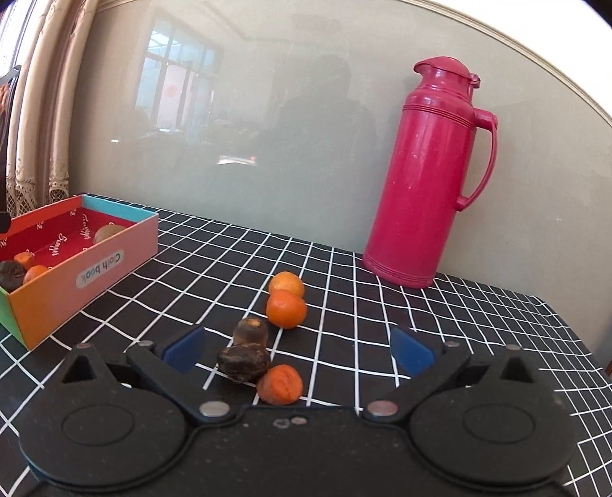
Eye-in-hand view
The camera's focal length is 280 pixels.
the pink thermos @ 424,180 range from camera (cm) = 37.6
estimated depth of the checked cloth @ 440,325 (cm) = 33.1
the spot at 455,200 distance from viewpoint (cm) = 38.0
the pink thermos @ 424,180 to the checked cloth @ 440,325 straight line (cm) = 20.6
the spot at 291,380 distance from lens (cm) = 19.1
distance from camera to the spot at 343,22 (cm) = 38.8
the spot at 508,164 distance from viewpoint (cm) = 43.1
